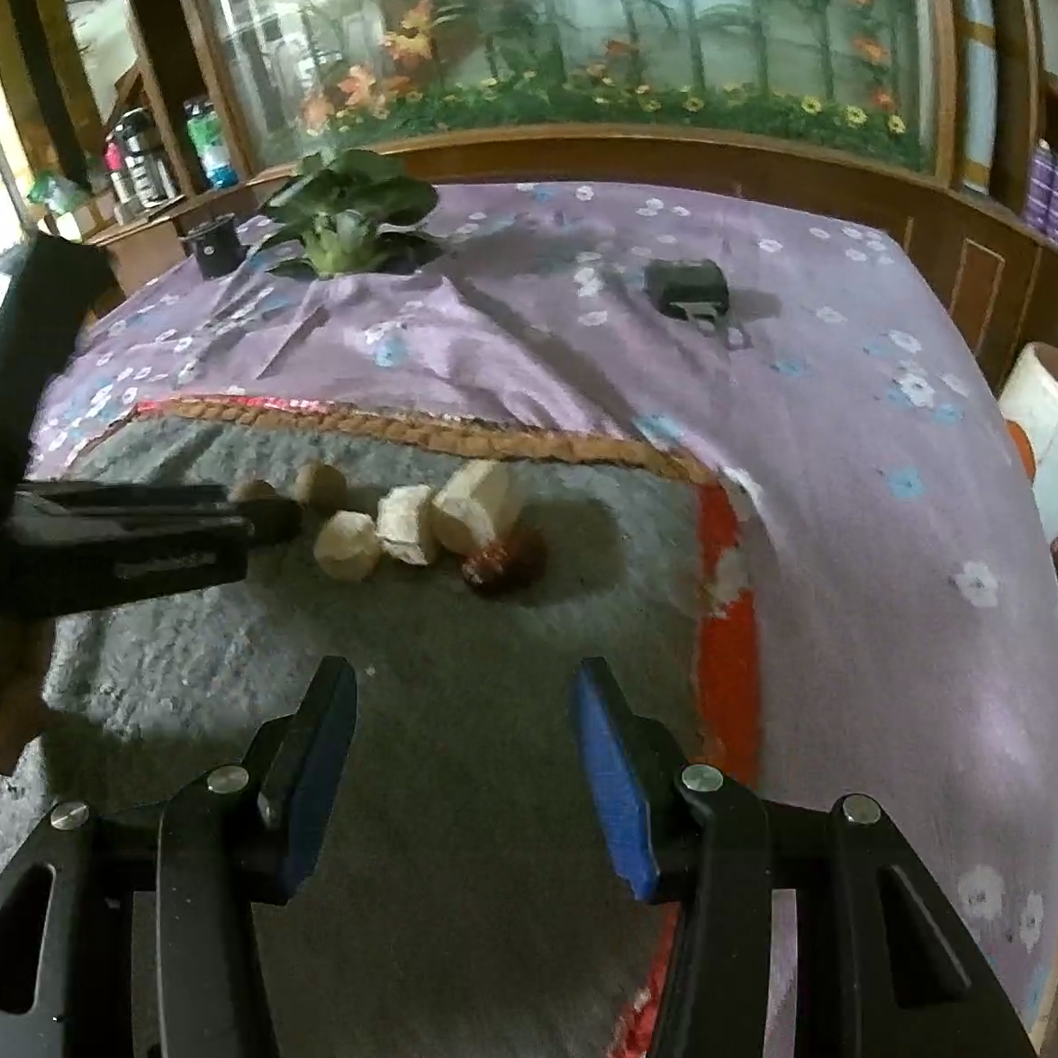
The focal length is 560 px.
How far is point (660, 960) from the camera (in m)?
0.107
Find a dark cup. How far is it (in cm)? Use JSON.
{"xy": [216, 247], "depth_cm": 53.4}
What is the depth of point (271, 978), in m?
0.118
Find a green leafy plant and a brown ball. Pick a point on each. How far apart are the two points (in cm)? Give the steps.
Green leafy plant: pixel (347, 206), depth ≈ 38.2 cm
Brown ball: pixel (511, 560), depth ≈ 19.0 cm
Difference across the image ≈ 28.9 cm
Depth difference = 38.2 - 19.0 = 19.2 cm
Straight-line distance = √(difference across the image² + depth difference²) = √(28.9² + 19.2²) = 34.7 cm
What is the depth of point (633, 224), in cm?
43.8
